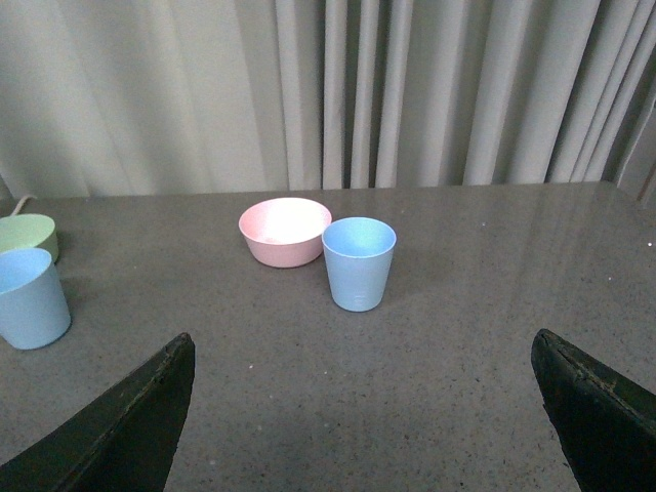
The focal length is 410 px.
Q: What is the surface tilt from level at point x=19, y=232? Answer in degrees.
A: 46°
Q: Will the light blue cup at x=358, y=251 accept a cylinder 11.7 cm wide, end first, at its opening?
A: no
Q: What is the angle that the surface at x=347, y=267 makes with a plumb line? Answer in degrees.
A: 9°
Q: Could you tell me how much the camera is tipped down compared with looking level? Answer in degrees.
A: 33°
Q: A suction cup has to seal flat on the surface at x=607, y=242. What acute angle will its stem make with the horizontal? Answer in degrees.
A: 90°
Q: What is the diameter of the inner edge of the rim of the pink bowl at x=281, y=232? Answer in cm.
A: 10.8 cm
